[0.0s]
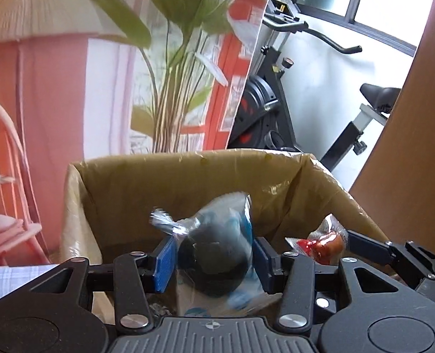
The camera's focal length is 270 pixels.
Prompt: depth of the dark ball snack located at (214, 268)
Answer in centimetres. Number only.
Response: 13.9

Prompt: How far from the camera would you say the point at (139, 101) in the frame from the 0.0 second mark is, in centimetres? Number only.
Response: 45.7

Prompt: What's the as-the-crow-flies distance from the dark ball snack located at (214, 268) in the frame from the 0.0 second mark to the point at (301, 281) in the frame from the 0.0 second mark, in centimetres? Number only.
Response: 6.7

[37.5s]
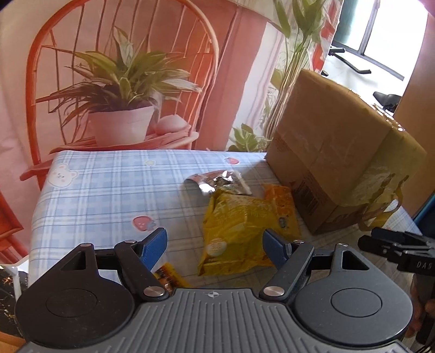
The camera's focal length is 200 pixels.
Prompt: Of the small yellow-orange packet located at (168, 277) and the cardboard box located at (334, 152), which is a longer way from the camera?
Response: cardboard box

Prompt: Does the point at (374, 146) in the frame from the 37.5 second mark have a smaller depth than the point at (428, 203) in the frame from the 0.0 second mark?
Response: yes

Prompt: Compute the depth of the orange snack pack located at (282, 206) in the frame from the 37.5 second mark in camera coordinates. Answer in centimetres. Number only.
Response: 29.7

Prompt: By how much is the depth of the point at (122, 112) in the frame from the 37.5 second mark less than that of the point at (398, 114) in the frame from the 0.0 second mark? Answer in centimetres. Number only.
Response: 9.3

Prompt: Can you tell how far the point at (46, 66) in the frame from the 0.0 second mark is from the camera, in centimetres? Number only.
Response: 30.3

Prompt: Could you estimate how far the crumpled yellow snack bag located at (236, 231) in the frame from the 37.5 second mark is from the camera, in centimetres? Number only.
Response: 20.2

